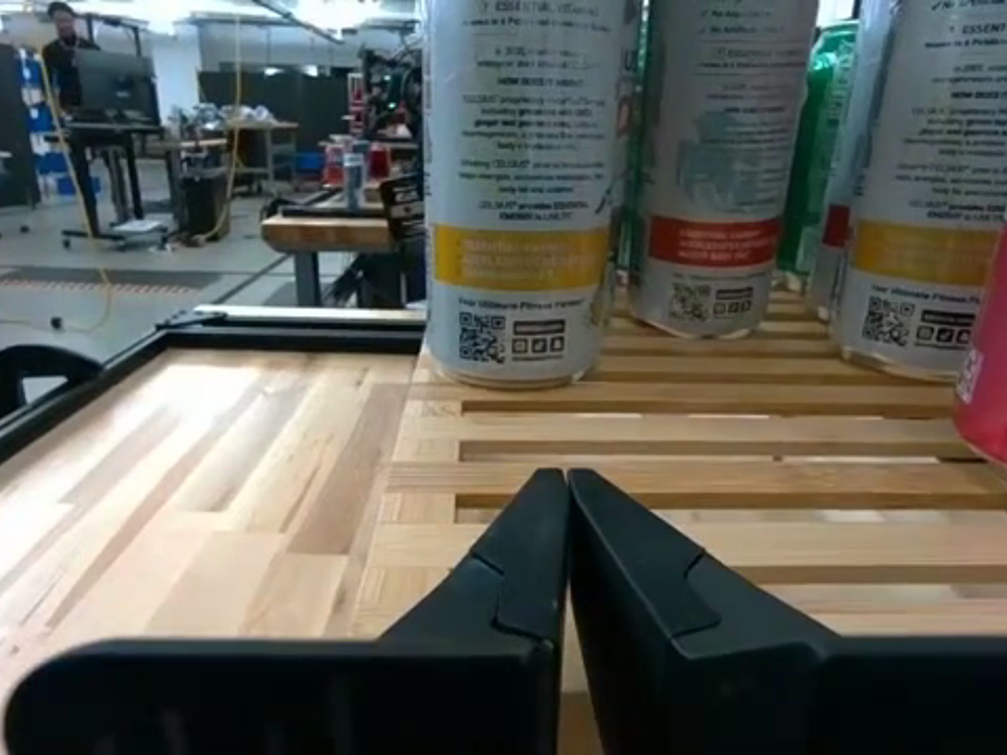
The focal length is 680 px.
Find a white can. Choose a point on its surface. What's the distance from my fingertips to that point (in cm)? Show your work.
Where the fingertips would meet: at (570, 502), depth ≈ 11.0 cm
White can: at (525, 53), depth ≈ 17.4 cm
Ahead = object depth - fingertip depth = 17.4 - 11.0 = 6.4 cm
Right of the fingertips ≈ -0.6 cm
Down from the fingertips ≈ -10.4 cm
Total distance = √(ahead² + right² + down²) = √(6.4² + (-0.6)² + (-10.4)²) = 12.2 cm
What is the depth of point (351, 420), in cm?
59.1
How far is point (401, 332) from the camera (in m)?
0.781
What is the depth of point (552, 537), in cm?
7.9
